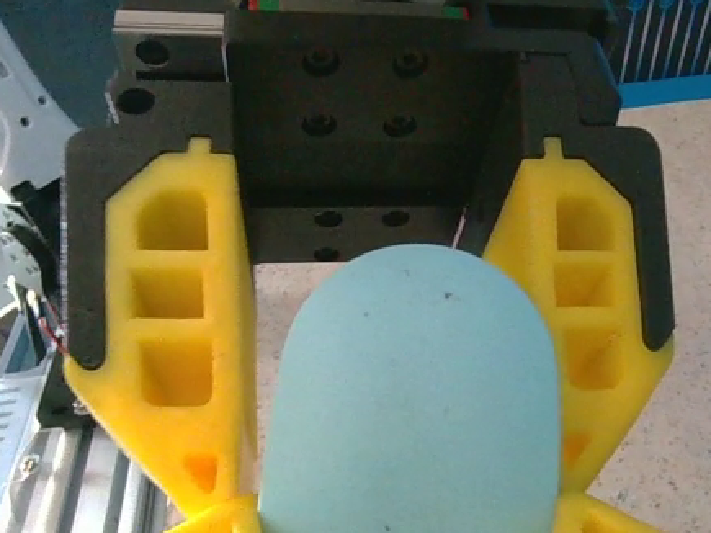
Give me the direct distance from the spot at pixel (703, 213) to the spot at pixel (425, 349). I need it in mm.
approximately 577 millimeters
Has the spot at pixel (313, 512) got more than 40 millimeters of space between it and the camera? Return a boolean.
true
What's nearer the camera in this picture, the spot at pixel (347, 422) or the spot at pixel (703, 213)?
the spot at pixel (347, 422)
